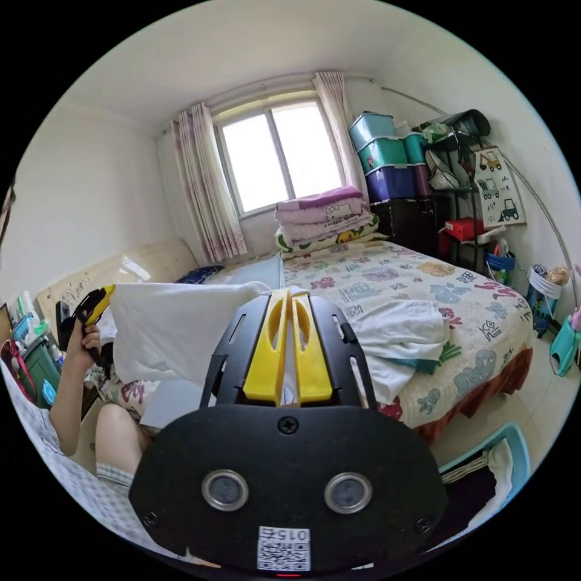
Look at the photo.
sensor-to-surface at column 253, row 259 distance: 9.2 ft
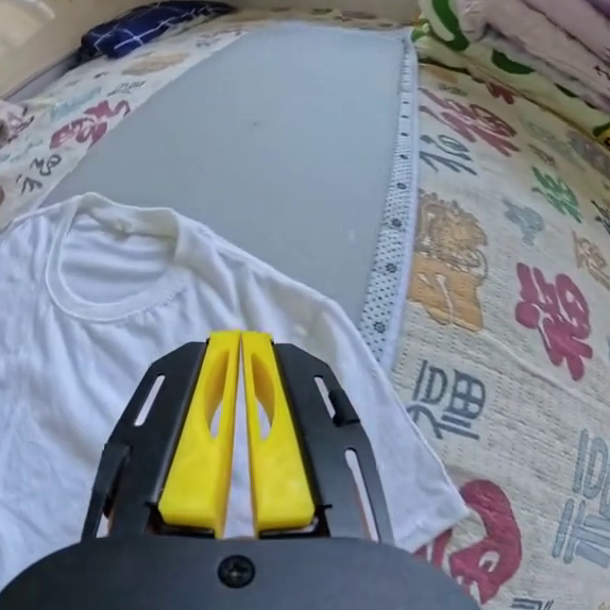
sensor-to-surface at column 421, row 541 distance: 0.8 ft
